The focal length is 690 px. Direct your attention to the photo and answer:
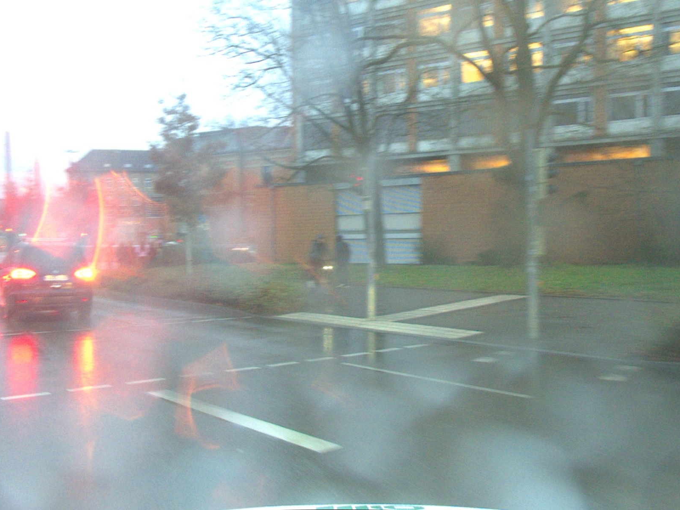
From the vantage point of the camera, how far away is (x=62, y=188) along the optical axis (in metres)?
36.1

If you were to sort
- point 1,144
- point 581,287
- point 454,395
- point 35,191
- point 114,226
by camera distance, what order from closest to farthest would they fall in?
point 454,395
point 581,287
point 1,144
point 114,226
point 35,191

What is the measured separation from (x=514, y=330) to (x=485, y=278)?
9.61 metres

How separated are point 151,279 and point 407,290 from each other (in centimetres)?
853

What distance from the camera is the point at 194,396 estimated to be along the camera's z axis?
7294mm

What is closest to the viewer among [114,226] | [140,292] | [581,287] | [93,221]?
[581,287]

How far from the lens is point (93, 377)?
855cm

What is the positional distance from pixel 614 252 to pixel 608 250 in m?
0.70

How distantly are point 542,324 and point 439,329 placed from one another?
2034 millimetres

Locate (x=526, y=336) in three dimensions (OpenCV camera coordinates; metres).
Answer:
(3.29, 1.37, 12.13)

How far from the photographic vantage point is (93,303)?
15330mm

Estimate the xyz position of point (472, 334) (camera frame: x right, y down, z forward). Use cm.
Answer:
(246, 141, 1278)

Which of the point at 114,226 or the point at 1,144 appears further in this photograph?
the point at 114,226

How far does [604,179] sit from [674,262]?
671 centimetres

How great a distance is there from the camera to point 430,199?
125 feet

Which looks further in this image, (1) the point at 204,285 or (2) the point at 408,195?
(2) the point at 408,195

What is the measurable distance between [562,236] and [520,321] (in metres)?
21.4

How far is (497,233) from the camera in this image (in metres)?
35.8

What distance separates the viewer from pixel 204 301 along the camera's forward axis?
64.4ft

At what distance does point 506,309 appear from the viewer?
52.2 ft

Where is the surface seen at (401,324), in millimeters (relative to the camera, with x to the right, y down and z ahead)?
(1281, 1366, 14286)

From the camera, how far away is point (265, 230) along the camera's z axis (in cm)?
4485

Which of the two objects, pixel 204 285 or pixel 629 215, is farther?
pixel 629 215
